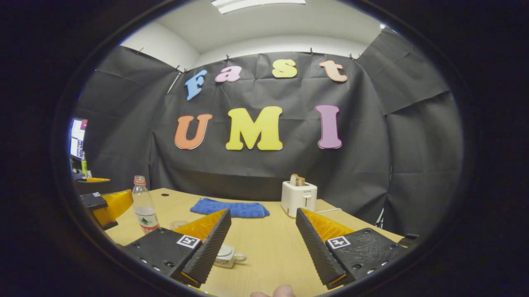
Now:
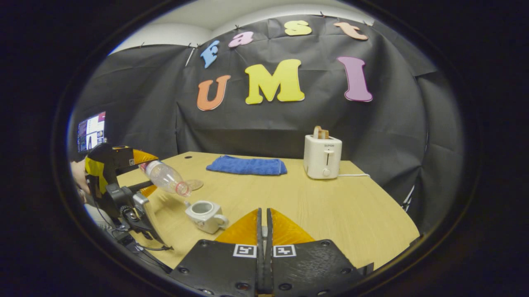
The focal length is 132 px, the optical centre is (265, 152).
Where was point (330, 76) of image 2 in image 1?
[306, 125]
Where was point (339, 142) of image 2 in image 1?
[315, 187]
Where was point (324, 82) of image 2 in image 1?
[301, 132]
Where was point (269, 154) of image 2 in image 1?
[248, 197]
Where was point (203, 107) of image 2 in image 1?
[181, 145]
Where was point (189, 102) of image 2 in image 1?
[167, 135]
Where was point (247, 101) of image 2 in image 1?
[227, 146]
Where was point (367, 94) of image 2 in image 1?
[337, 141]
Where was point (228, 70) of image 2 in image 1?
[210, 108]
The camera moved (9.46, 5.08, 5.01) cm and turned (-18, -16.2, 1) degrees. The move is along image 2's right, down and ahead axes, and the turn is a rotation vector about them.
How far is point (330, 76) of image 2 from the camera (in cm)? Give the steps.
Same point in image 1: (306, 125)
Lens distortion: too large to triangulate
Depth by eye: about 50.6 cm
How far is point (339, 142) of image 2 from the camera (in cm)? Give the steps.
Same point in image 1: (315, 187)
Lens distortion: too large to triangulate
Depth by eye: about 41.1 cm
